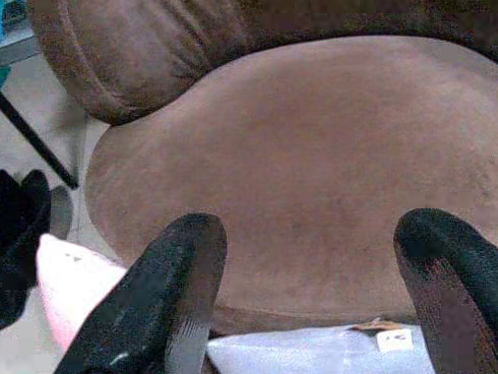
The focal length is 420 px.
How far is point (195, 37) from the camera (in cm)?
73.6
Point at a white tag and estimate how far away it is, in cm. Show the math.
Location: (394, 339)
Edges: (379, 342), (412, 338)
Span in pixels = √((412 - 379)² + (342 - 338)²) = 33 px
Actual span ≈ 3.1 cm
Depth = focal length · actual span / span in pixels = 420 · 3.1 / 33 = 39.5 cm
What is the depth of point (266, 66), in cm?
72.0
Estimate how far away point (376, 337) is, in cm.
40.8
